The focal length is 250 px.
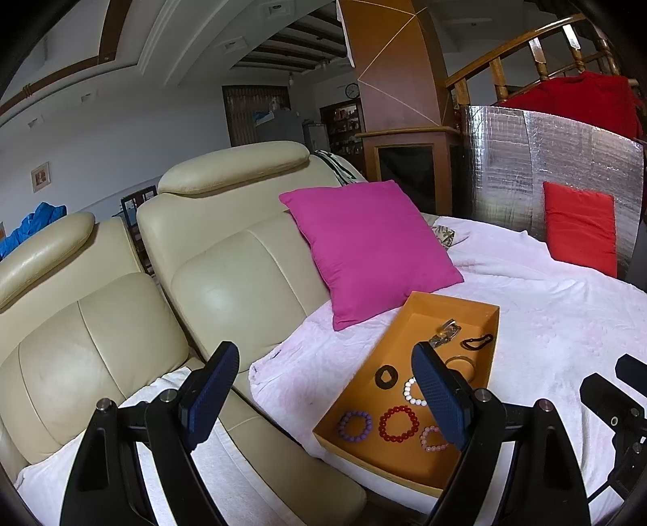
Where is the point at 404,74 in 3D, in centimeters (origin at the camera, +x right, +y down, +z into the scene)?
(35.1, -87.5, 76.0)

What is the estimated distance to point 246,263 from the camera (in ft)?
1.819

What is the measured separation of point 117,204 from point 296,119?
10.974ft

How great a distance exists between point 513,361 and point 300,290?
1.623ft

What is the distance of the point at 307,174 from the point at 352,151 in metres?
4.712

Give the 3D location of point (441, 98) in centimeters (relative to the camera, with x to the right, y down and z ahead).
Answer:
(52.1, -78.8, 78.4)

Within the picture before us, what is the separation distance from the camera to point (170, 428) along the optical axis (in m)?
0.058

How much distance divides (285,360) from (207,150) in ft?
13.577

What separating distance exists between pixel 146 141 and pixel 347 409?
414.0 centimetres

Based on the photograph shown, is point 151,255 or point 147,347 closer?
point 147,347

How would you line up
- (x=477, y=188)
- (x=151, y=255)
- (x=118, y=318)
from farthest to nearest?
(x=477, y=188)
(x=151, y=255)
(x=118, y=318)

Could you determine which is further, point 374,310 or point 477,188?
point 477,188

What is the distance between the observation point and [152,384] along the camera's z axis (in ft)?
1.476

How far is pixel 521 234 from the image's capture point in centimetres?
66.0

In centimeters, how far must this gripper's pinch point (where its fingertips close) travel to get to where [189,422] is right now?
8.0

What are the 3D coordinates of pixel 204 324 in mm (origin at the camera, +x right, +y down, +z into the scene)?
(-263, 103, 502)

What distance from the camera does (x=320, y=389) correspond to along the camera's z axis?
0.430 meters

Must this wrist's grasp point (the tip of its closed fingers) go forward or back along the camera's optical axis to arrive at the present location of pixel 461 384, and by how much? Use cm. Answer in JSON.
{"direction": "back", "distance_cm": 5.2}

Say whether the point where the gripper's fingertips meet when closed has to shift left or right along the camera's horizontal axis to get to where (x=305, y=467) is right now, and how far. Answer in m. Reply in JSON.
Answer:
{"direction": "left", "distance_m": 0.027}

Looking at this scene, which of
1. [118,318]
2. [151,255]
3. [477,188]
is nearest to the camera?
[118,318]

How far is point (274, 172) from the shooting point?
2.400 feet

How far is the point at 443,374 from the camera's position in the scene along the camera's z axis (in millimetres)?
85

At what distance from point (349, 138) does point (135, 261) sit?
5.251 metres

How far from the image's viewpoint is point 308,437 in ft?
1.167

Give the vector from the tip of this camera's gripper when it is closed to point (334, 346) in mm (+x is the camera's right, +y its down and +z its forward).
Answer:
(24, 110, 379)

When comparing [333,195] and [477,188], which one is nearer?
[333,195]

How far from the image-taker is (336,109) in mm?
4569
